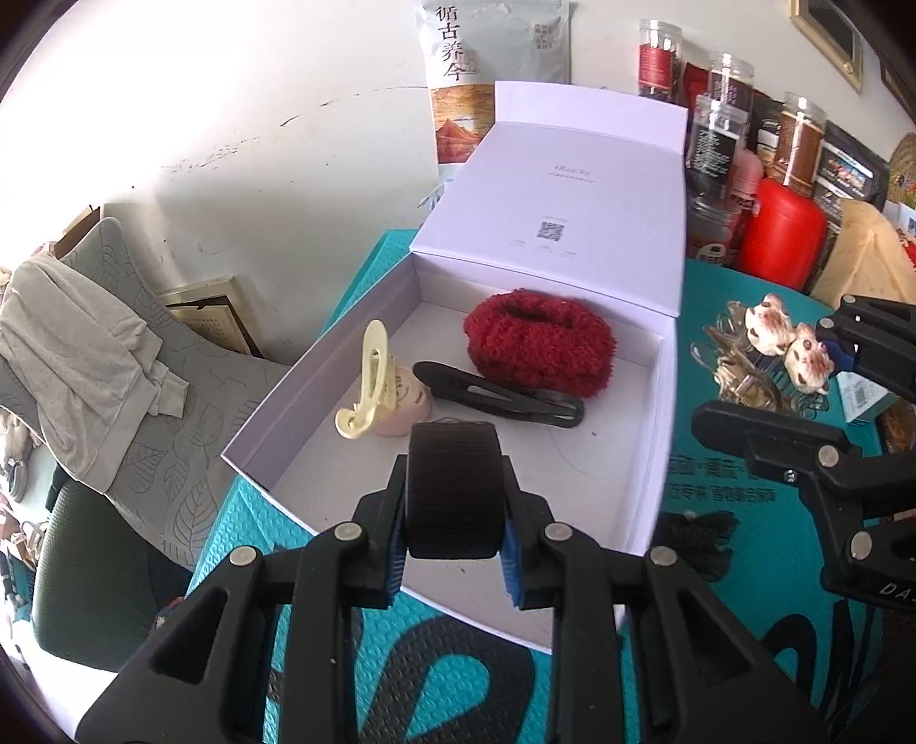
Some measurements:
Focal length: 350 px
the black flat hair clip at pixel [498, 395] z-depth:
27 cm
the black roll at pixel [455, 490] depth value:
9 cm
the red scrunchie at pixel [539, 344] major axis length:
12 cm
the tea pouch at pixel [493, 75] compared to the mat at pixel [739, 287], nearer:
the mat
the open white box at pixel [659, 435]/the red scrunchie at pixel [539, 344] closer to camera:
the open white box
